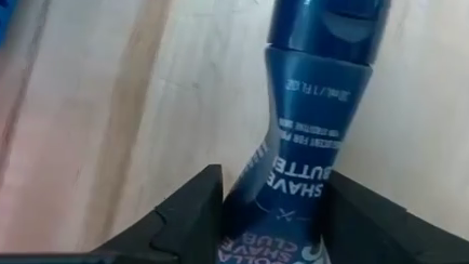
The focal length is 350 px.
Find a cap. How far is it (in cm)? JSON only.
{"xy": [332, 9], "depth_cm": 7.8}
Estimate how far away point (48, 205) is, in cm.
12.0
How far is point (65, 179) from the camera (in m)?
0.121
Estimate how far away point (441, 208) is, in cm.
11.3
